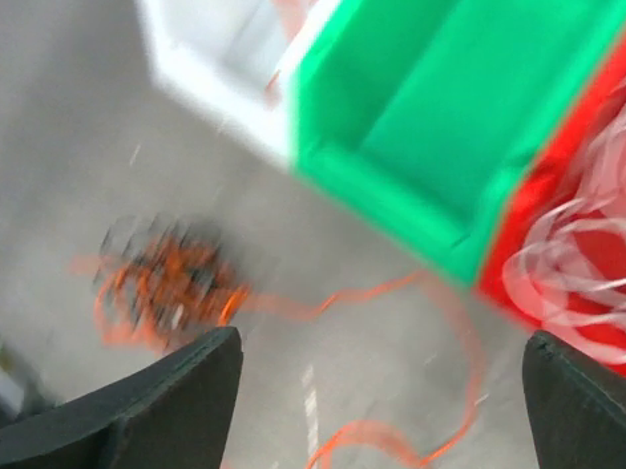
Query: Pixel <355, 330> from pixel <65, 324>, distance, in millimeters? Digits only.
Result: 215
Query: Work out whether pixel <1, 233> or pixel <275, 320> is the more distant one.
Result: pixel <1, 233>
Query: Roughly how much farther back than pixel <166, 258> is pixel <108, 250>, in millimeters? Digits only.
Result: 71
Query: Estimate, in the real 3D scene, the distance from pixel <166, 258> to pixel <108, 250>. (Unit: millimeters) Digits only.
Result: 91
